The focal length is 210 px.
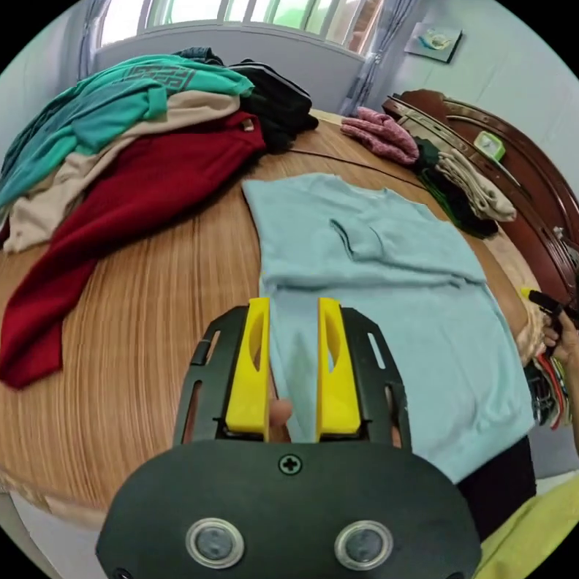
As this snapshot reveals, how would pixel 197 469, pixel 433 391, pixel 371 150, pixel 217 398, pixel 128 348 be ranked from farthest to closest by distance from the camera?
pixel 371 150 → pixel 433 391 → pixel 128 348 → pixel 217 398 → pixel 197 469

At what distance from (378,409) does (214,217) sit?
36.0cm

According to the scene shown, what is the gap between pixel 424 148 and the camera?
80.8 centimetres

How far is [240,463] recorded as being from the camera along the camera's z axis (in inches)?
1.67

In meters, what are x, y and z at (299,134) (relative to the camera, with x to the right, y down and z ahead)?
(0.039, -0.614, 0.692)

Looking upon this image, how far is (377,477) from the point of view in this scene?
3.8cm

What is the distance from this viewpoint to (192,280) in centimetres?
26.0

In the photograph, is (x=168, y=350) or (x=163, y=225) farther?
(x=163, y=225)

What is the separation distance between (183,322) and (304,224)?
256 millimetres

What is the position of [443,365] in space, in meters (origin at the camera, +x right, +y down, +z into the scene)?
(0.262, 0.125, 0.277)

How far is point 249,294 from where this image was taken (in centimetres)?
26.9

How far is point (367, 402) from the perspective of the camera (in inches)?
2.57

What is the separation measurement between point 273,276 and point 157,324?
157 millimetres

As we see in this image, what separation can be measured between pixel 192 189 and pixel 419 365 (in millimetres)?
455

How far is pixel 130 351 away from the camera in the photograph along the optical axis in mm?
188

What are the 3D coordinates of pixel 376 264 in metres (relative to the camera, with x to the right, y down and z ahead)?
(0.155, -0.047, 0.350)

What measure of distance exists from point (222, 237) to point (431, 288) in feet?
1.38

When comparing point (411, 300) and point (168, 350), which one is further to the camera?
point (411, 300)

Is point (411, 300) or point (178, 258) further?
point (411, 300)

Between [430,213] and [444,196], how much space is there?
29.4 centimetres

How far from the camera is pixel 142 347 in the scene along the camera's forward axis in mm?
194

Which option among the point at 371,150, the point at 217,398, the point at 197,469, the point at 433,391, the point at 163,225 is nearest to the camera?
the point at 197,469

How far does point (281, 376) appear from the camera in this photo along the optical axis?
21.8cm
